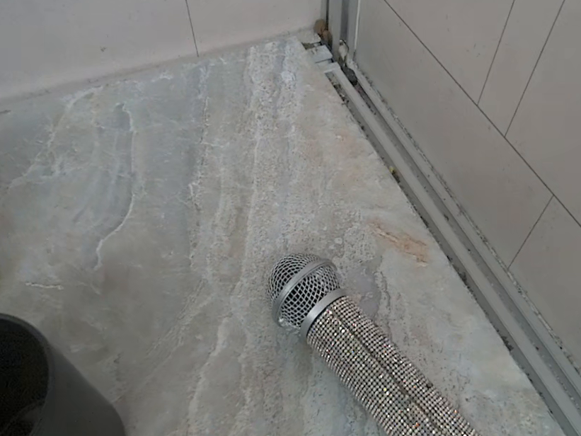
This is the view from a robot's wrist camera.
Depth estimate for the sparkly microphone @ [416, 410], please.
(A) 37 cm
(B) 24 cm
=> (B) 24 cm
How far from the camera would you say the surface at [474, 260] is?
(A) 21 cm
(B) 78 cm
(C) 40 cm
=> (C) 40 cm
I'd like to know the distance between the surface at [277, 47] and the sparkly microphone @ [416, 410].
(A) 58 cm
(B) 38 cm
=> (B) 38 cm
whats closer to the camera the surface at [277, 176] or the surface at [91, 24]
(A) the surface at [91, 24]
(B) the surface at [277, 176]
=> (B) the surface at [277, 176]
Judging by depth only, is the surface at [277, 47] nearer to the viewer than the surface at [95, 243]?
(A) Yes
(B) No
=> (B) No
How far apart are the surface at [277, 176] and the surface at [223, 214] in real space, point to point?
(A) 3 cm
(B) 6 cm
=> (B) 6 cm
